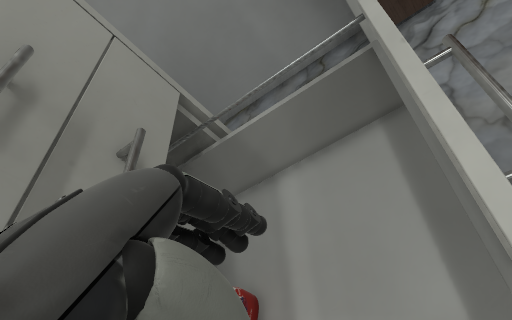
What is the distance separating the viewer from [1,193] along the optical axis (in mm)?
308

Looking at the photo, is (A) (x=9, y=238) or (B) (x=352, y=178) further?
(B) (x=352, y=178)

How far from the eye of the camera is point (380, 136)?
0.618m

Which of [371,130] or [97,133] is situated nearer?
[97,133]

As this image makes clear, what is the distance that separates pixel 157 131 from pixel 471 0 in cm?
91.2

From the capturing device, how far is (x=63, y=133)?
0.390 m

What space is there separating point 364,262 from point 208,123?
0.357 meters

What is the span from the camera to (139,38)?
1163 millimetres

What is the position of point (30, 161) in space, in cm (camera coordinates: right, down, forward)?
(-22.6, 0.2, 34.4)

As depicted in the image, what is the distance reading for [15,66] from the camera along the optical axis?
0.329m

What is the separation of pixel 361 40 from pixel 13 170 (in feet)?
3.523

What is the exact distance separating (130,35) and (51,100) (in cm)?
85.4

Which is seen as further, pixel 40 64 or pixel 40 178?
pixel 40 64

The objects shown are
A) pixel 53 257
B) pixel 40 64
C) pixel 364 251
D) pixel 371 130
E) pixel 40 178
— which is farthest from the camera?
pixel 371 130

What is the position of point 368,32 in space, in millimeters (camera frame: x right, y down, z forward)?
(344, -390, 1049)

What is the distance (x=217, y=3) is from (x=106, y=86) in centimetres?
72.8

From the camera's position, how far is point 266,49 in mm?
1208

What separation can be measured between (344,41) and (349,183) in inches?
29.86

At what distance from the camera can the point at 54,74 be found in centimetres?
41.9

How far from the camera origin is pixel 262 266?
625mm

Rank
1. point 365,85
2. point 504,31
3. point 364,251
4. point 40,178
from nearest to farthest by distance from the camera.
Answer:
point 40,178, point 364,251, point 365,85, point 504,31

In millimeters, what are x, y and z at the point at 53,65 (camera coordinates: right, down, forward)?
(-251, -117, 425)

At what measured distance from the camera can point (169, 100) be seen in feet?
1.960
